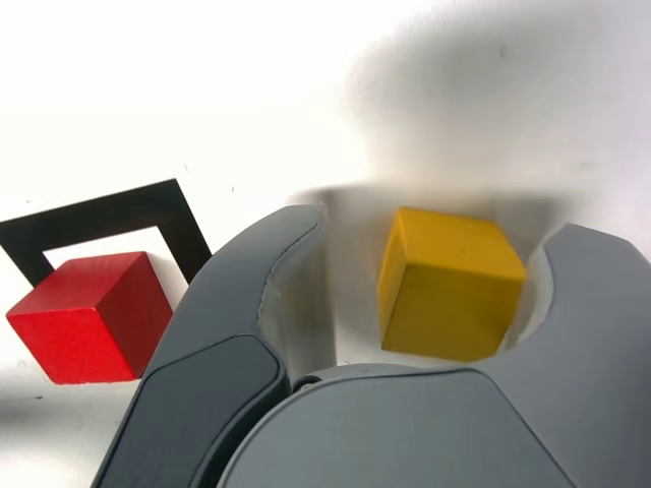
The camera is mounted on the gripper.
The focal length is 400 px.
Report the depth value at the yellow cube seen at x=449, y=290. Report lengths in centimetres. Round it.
About 12 cm
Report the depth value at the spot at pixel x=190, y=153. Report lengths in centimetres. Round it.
About 15 cm
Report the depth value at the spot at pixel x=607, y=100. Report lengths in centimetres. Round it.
About 13 cm
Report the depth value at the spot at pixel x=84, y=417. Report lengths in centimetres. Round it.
About 25 cm
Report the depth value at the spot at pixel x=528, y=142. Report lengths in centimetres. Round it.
About 14 cm
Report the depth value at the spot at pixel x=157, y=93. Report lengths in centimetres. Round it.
About 14 cm
